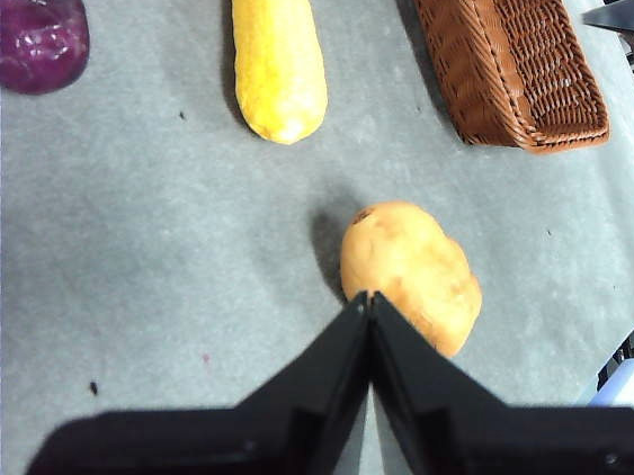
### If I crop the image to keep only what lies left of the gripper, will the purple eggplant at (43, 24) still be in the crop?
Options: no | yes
yes

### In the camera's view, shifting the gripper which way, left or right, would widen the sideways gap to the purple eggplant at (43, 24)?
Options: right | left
right

